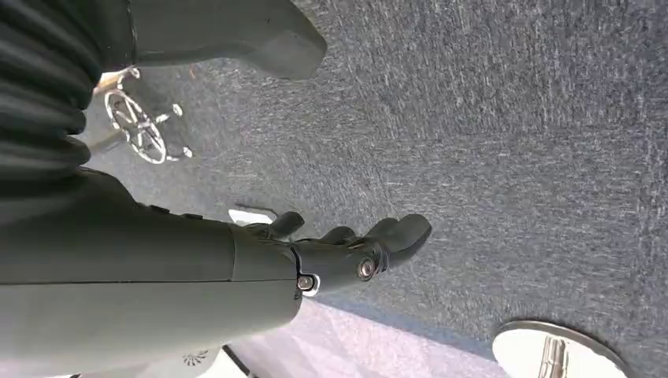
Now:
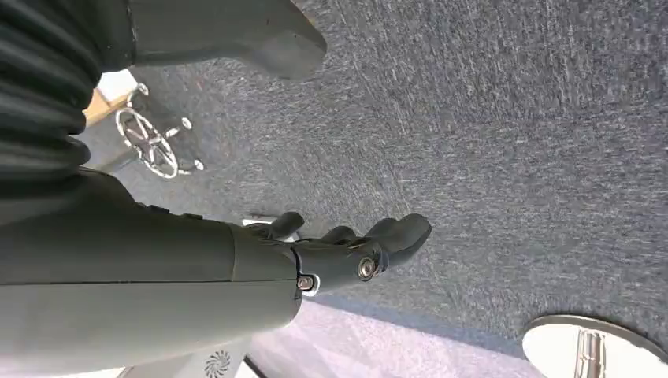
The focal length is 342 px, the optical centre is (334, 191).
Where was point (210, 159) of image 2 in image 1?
[199, 147]
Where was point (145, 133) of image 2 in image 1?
[134, 116]
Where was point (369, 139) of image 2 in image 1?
[359, 141]
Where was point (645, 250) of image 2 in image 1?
[611, 264]
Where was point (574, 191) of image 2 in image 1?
[550, 206]
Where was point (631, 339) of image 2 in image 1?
[592, 347]
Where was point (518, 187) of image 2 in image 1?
[498, 198]
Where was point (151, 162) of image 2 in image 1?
[139, 146]
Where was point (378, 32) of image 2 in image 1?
[374, 38]
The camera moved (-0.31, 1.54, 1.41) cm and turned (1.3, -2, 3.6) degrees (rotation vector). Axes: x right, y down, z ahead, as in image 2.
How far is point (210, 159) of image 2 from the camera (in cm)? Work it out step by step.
In image 1: (199, 147)
Lens distortion: small
With the camera's turn undone = (199, 147) rotated by (-1.3, 2, -3.6) degrees = (211, 163)
Shift in y = 163 - 159 = 4 px, too small to triangulate
Estimated depth ≈ 119.2 cm
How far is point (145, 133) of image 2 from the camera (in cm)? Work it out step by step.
In image 1: (134, 116)
Lens distortion: small
With the camera's turn undone = (134, 116) rotated by (-1.3, 2, -3.6) degrees = (147, 137)
Shift in y = 137 - 133 = 4 px, too small to triangulate
Estimated depth ≈ 126.6 cm
